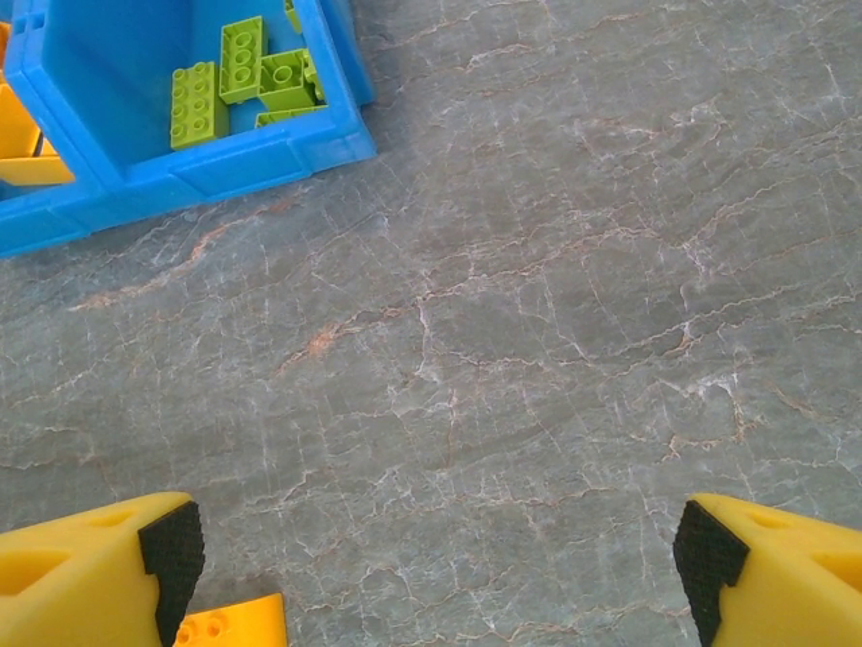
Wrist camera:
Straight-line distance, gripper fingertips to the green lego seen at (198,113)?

The gap between the jaw tips and the green lego seen at (198,113) is about 345 mm.

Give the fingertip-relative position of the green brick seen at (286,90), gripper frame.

The hand-frame displacement from the fingertips to the green brick seen at (286,90) is 96 mm left, 57 mm up and 295 mm forward.

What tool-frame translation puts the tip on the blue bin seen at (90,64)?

Expressed in the hand's own frame, the displacement to the blue bin seen at (90,64) is 192 mm left, 73 mm up and 254 mm forward.

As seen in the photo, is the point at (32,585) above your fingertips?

No.

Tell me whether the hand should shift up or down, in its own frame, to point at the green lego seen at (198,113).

For pointing at the green lego seen at (198,113), the required vertical shift in the tool frame is up.

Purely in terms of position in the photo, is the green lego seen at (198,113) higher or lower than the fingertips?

In the photo, the green lego seen at (198,113) appears higher than the fingertips.

